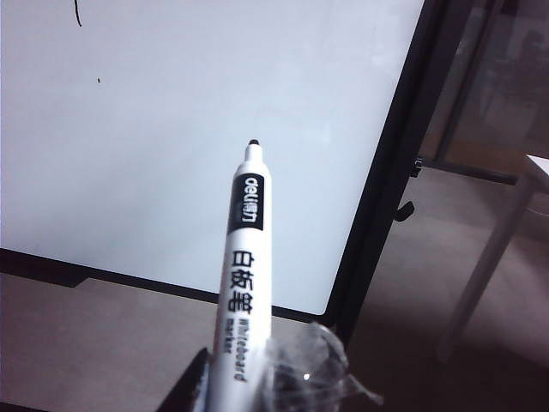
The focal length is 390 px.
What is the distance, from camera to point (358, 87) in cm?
37.0

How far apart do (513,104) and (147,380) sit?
289.3 cm

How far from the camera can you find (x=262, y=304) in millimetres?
101

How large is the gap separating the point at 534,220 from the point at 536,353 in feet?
4.46

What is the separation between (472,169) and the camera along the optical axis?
3041 millimetres

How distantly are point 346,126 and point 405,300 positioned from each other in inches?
55.33

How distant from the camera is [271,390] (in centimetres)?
8.3

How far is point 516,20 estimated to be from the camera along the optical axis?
2.56 meters

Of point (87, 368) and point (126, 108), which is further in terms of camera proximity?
point (87, 368)

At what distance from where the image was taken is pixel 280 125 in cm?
39.3

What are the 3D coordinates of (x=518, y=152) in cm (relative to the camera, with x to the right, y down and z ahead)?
(178.6, -39.1, 292.9)

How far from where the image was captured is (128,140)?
0.41 m

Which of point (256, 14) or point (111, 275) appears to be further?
point (111, 275)

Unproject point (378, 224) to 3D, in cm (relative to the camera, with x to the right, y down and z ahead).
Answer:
(10.6, 2.1, 41.5)

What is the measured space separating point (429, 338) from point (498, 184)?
2.02 metres

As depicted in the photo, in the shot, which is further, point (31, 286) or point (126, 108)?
point (31, 286)

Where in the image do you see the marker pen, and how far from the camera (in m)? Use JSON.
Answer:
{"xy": [242, 257], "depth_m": 0.108}

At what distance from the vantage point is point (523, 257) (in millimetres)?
2102
